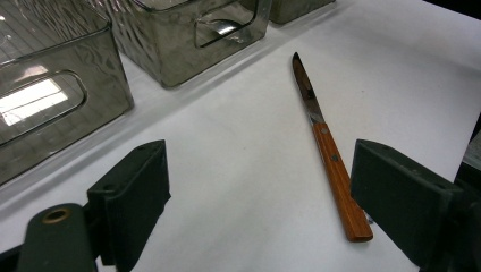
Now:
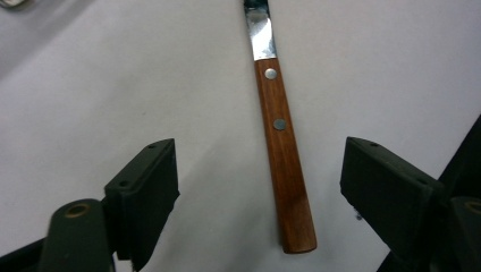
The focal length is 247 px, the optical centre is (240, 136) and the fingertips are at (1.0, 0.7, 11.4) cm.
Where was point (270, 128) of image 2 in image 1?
[329, 160]
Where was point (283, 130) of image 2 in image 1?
[336, 161]
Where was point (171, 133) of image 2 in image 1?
[262, 161]
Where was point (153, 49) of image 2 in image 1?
[249, 114]
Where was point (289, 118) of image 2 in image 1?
[339, 155]
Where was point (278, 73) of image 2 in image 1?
[328, 131]
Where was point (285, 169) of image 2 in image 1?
[342, 183]
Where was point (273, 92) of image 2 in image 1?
[327, 140]
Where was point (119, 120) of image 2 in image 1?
[228, 151]
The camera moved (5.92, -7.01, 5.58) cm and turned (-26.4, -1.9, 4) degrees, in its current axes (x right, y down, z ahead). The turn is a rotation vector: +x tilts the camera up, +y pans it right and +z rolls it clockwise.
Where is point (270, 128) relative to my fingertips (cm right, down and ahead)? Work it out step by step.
Same point in image 1: (329, 160)
Lens distortion: small
Without the rotation = (329, 160) rotated by (26.4, 1.9, -4) degrees = (343, 34)
Parallax in y = 34 - 128 = -94 px
Pixels from centre = 34 - 136 = -102 px
Depth = (focal length * move down - pixels from centre * move ahead) / parallax = (247 * (-7.01) - (-102) * 5.58) / (-94) = (-1731.47 - (-569.16)) / (-94) = -1162.31 / (-94) = 12.4 cm
Right of the camera = (x - centre x) * depth / focal length = (270 - 240) * 12.4 / 247 = 1.5 cm
Down from the camera = (y - centre y) * depth / focal length = (128 - 136) * 12.4 / 247 = -0.4 cm
From the fingertips = (right, down, depth) - fingertips = (1.5, -0.4, 12.4) - (1.0, 0.7, 11.4) = (0.5, -1.1, 1.0) cm
Is that point where the fingertips would close? maybe
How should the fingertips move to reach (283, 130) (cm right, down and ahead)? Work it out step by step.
Same point in image 1: (336, 161)
Lens distortion: small
Without the rotation = (336, 161) rotated by (26.4, 1.9, -4) degrees = (350, 35)
Parallax in y = 35 - 130 = -95 px
Pixels from centre = 35 - 136 = -101 px
Depth = (focal length * move down - pixels from centre * move ahead) / parallax = (247 * (-7.01) - (-101) * 5.58) / (-95) = (-1731.47 - (-563.58)) / (-95) = -1167.89 / (-95) = 12.3 cm
Right of the camera = (x - centre x) * depth / focal length = (283 - 240) * 12.3 / 247 = 2.1 cm
Down from the camera = (y - centre y) * depth / focal length = (130 - 136) * 12.3 / 247 = -0.3 cm
From the fingertips = (right, down, depth) - fingertips = (2.1, -0.3, 12.3) - (1.0, 0.7, 11.4) = (1.1, -1.0, 0.9) cm
Is that point where the fingertips would close? maybe
